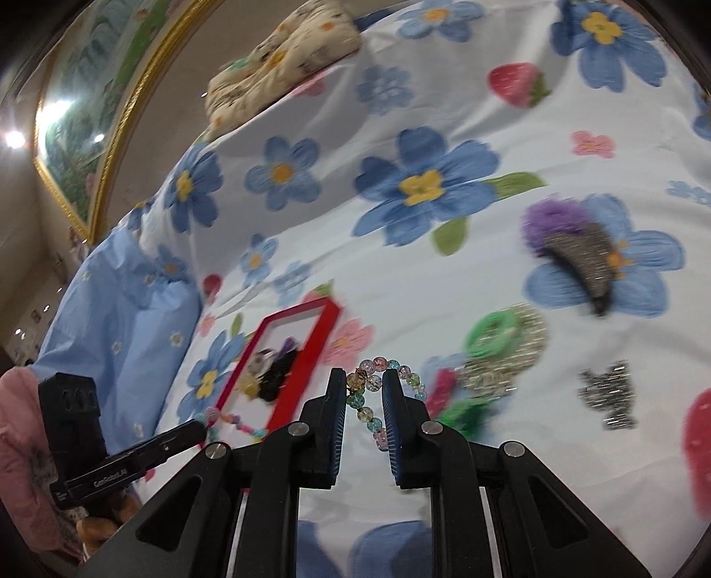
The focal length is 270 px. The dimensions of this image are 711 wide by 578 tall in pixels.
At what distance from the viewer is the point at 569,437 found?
0.125 metres

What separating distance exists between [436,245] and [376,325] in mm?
127

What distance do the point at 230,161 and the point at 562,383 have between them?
67.9cm

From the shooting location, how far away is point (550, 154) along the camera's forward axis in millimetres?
292

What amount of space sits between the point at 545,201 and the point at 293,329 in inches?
16.01

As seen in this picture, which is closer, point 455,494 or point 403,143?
point 455,494

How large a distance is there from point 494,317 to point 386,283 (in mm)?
172

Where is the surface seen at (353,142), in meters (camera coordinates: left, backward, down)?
(0.016, -0.465, -0.317)

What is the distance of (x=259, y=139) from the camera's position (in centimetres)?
47.7

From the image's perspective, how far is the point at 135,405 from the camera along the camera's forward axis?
0.553 m

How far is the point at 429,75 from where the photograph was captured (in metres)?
0.356

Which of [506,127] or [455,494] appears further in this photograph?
[506,127]

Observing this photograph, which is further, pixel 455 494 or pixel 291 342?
pixel 291 342

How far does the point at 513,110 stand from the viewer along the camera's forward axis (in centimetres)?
33.0

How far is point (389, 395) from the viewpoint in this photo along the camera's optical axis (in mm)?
97

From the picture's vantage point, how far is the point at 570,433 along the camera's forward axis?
12.6cm

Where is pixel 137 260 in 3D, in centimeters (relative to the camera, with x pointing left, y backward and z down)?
(83.2, -75.6, -16.8)

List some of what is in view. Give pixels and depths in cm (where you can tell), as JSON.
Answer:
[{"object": "purple pompom clip", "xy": [573, 248], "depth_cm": 17.9}, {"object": "glass-bead bracelet", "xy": [371, 391]}]
